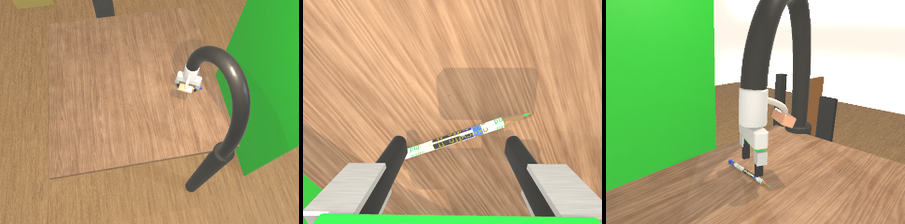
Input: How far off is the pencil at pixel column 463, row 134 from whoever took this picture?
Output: 5.0 in.
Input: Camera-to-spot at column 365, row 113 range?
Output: 5.1 in.
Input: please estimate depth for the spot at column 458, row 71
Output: 4.5 in.
